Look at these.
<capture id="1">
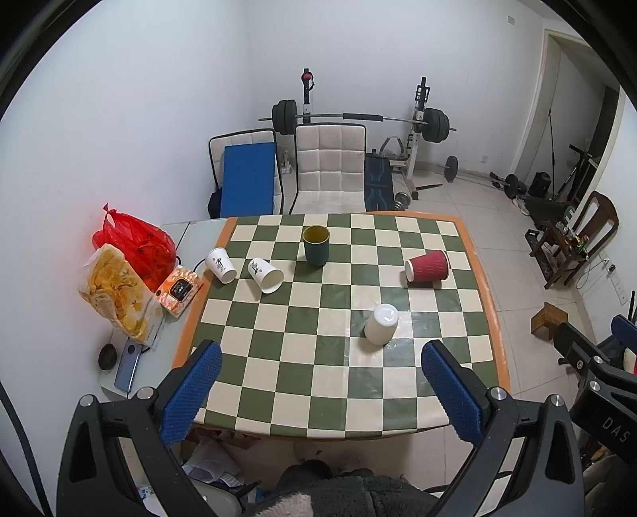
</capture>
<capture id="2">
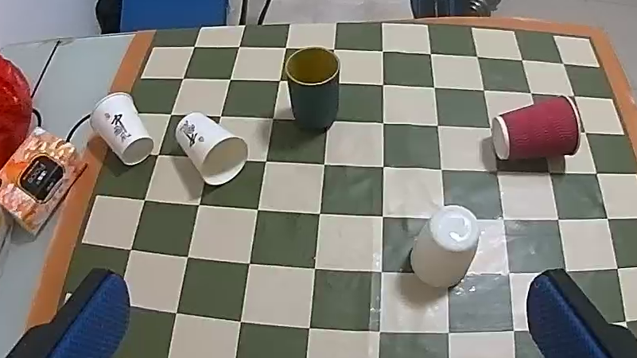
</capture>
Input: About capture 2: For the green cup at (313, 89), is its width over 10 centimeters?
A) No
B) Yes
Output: A
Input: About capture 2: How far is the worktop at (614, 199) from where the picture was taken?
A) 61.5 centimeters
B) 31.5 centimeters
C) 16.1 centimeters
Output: A
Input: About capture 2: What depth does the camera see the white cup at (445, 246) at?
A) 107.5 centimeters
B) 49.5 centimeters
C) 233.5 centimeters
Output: B
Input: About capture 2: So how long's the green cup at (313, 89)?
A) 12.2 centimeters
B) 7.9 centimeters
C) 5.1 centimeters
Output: A
